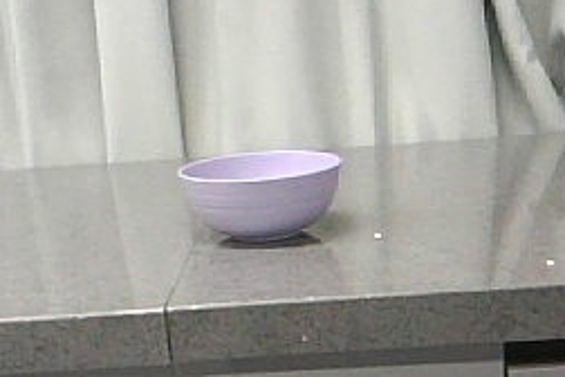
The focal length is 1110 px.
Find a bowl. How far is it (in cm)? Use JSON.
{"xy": [249, 194], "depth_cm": 85.4}
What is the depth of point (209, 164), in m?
0.959
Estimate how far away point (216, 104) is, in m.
1.357
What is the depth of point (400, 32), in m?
1.329
